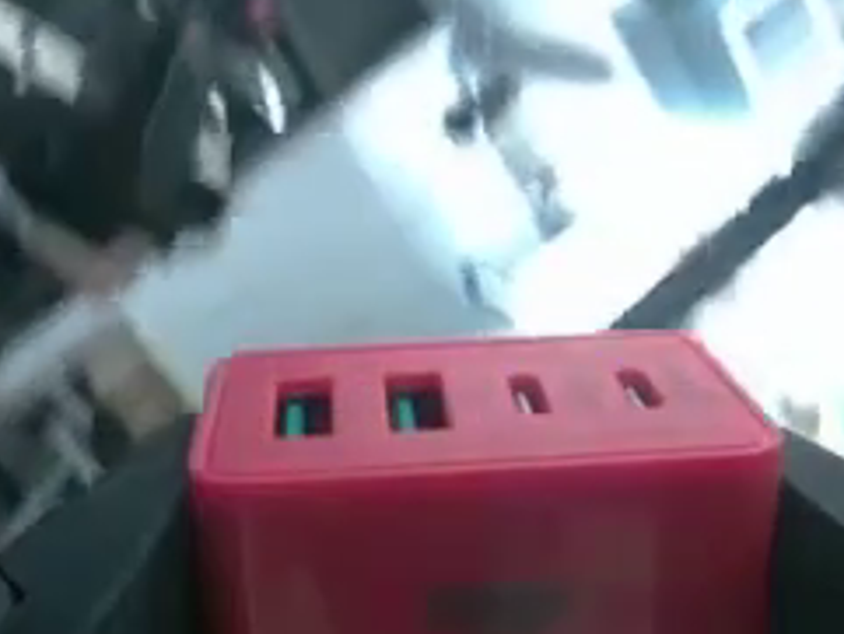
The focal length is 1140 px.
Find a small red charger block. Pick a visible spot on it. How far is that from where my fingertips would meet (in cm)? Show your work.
Where the fingertips would meet: at (483, 468), depth ≈ 11.0 cm
Small red charger block: at (485, 506), depth ≈ 8.3 cm
Forward = object depth − fingertip depth = 8.3 − 11.0 = -2.7 cm
Right of the fingertips ≈ -0.2 cm
Down from the fingertips ≈ -0.2 cm
Distance = √(forward² + right² + down²) = √((-2.7)² + (-0.2)² + (-0.2)²) = 2.7 cm
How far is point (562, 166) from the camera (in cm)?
315.0
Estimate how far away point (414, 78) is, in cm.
351.6
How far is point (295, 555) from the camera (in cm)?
8.2
